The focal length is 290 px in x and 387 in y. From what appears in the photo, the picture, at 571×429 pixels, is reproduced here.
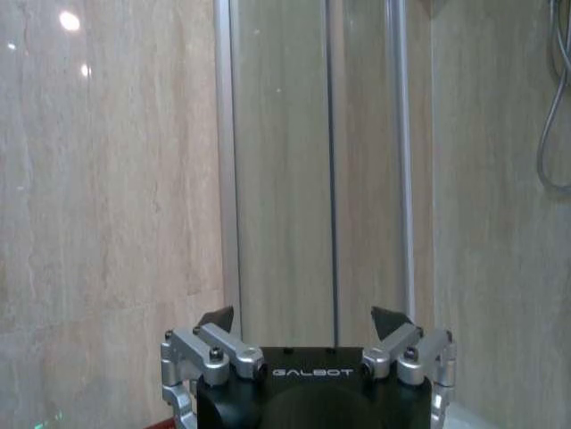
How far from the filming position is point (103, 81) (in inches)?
23.33

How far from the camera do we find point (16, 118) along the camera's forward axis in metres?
0.529

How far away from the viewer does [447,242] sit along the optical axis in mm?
1084

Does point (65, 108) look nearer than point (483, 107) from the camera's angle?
Yes

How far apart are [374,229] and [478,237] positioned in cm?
83.1

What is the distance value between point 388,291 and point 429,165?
2.963 feet

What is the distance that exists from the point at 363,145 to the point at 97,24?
572mm

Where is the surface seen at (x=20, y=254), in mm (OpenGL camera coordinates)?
(-495, -49, -537)

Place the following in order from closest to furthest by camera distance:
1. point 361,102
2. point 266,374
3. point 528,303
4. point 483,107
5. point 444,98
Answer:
point 266,374 < point 361,102 < point 528,303 < point 483,107 < point 444,98

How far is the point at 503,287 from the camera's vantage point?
93.3 cm

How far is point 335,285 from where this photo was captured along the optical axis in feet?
1.337

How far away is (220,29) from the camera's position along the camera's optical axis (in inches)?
27.21

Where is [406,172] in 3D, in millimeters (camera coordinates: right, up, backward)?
(140, 41, -343)

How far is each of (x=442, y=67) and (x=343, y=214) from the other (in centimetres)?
96.9

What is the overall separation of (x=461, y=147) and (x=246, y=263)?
2.770ft

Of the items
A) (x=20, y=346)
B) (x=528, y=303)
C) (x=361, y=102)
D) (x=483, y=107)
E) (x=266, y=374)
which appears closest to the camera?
(x=266, y=374)

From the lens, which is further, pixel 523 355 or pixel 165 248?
pixel 523 355

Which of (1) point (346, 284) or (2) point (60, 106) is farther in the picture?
(2) point (60, 106)

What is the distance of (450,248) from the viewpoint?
1.075m

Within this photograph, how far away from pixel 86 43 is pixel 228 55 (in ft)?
0.942

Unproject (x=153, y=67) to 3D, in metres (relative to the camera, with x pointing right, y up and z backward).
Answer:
(-0.295, 0.250, -0.638)

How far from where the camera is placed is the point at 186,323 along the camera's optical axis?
26.72 inches

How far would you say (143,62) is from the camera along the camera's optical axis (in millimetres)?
627
